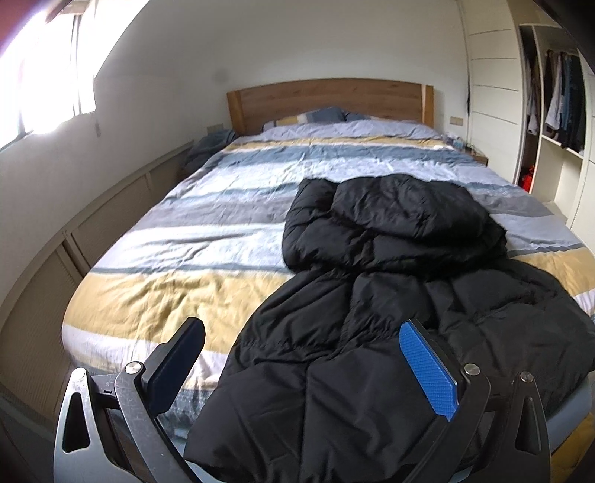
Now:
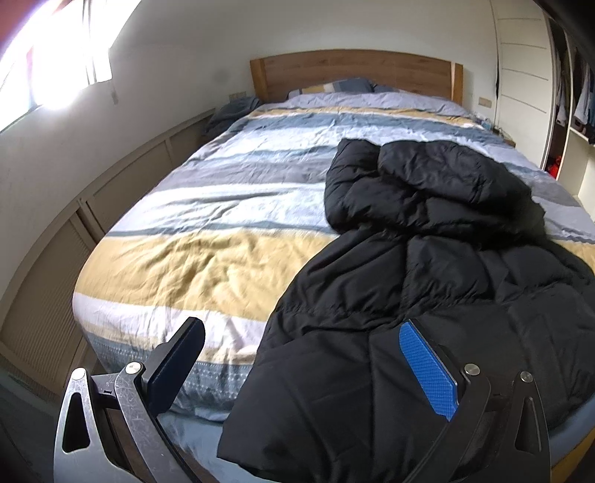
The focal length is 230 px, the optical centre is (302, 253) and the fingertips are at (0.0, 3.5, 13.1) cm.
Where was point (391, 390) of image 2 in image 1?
[320, 411]
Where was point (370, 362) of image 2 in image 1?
[305, 389]
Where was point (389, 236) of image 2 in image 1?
[338, 275]
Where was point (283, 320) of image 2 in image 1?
[240, 353]
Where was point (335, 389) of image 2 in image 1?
[272, 408]
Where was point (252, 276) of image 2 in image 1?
[218, 314]
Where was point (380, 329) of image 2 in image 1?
[318, 361]
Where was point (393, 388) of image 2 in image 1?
[321, 410]
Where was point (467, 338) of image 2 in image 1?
[396, 369]
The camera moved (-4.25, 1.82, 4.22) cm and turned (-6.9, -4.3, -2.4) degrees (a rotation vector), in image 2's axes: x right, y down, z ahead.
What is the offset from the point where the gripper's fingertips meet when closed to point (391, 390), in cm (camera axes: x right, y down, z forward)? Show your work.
Match in image 1: (320, 411)
Lens distortion: too large to triangulate
Depth: about 13.8 cm
Right of the camera: about 6.6 cm
Down from the camera: about 10.1 cm
From the fingertips = (right, down, depth) - fingertips = (6.6, 10.1, 13.8) - (0.0, 3.5, 13.1) = (6.6, 6.6, 0.7) cm
Between the fingers? no
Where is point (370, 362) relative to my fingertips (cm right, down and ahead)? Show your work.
Match in image 1: (305, 389)
Lens distortion: too large to triangulate
Depth: about 16.6 cm
Right of the camera: about 5.6 cm
Down from the camera: about 8.9 cm
From the fingertips = (right, down, depth) - fingertips = (5.6, 8.9, 16.6) - (0.0, 3.5, 13.1) = (5.6, 5.4, 3.5) cm
Between the fingers? no
